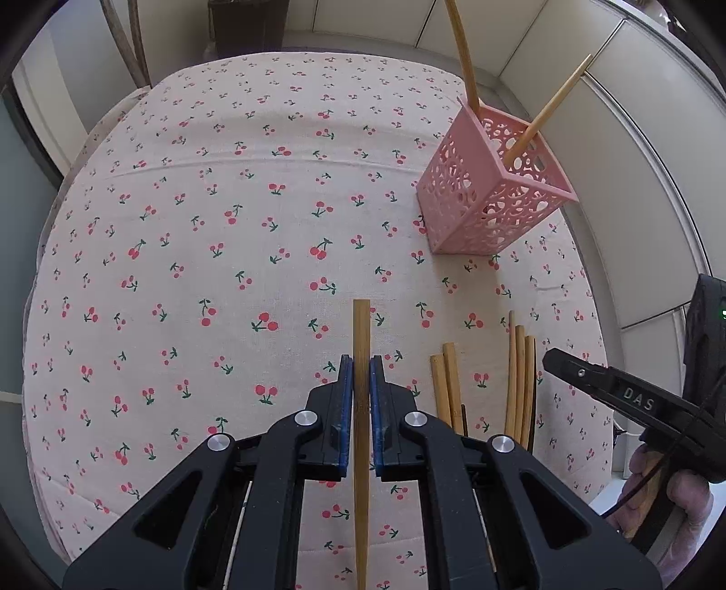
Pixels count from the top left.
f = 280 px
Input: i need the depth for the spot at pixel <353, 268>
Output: 7.8 inches
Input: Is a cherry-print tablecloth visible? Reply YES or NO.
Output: YES
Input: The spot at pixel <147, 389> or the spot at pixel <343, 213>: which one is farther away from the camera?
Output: The spot at pixel <343, 213>
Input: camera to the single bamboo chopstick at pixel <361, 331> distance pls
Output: 4.8 inches
